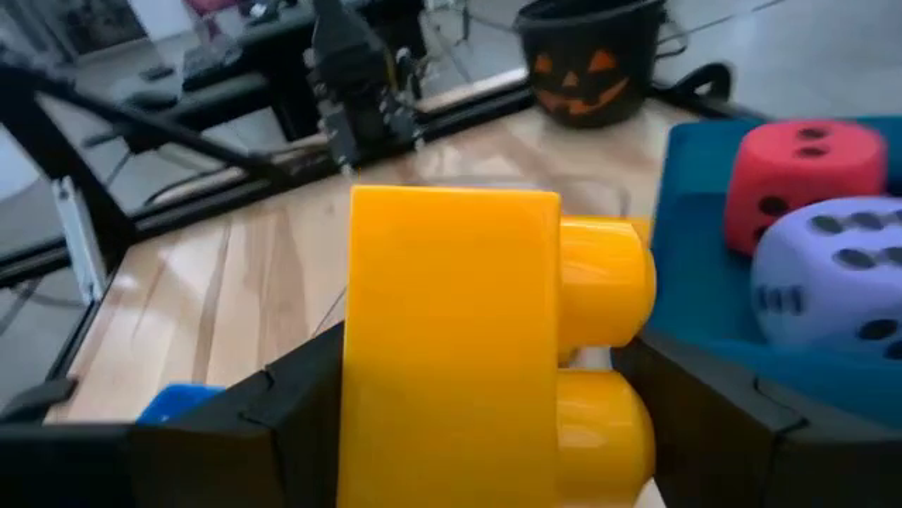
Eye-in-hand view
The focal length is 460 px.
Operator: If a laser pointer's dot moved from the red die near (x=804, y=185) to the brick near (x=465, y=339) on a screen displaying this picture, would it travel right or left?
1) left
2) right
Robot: 1)
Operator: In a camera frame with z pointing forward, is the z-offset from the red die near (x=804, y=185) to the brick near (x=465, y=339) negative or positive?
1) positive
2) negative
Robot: 2)
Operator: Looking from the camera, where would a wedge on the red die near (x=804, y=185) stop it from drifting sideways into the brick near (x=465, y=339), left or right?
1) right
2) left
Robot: 2)
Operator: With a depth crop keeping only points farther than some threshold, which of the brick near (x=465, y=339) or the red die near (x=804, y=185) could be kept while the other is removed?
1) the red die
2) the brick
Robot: 1)
